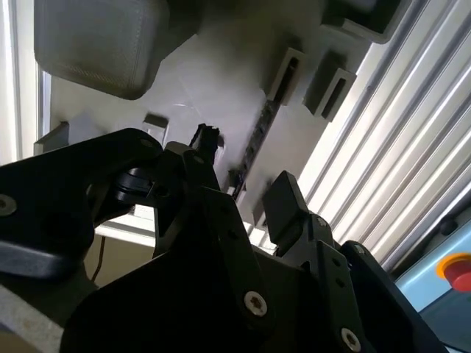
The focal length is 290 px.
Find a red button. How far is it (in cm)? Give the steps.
Position in the image: (457, 271)
Edges: (457, 261), (457, 290)
Size in pixels = 290 - 261 = 29 px
Physical size: about 2.6 cm
Depth = focal length * physical size / size in pixels = 290 * 2.6 / 29 = 26.0 cm
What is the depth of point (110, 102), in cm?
21.7
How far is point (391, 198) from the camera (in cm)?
28.0
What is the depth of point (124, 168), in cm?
9.1
